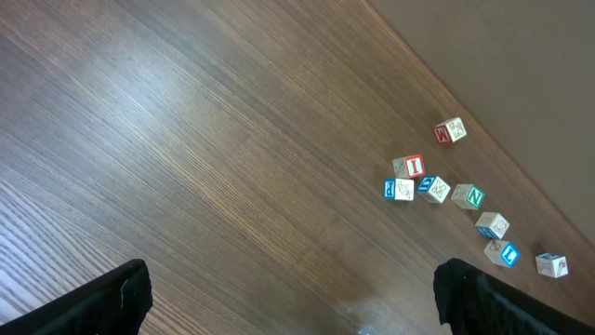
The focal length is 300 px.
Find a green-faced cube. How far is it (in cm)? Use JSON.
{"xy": [468, 196], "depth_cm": 46.1}
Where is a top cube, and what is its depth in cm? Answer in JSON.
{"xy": [449, 130], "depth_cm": 45.9}
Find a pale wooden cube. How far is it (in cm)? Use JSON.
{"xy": [552, 265], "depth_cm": 49.7}
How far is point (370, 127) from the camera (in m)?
0.459
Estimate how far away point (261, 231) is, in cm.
40.2
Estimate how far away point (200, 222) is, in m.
0.383
